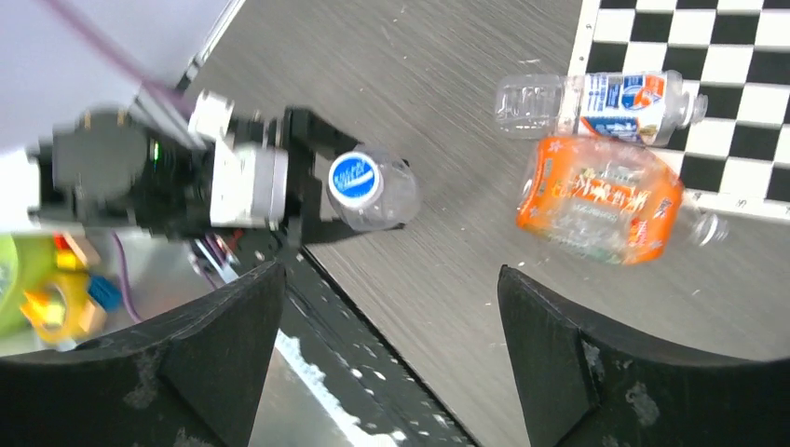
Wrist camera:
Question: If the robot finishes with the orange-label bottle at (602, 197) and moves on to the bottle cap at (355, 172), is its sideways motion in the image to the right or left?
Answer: Left.

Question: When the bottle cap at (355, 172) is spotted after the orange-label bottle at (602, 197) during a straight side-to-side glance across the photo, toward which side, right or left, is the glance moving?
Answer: Left.

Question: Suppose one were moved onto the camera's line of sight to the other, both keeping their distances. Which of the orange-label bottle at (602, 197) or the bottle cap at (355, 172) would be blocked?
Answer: The orange-label bottle.

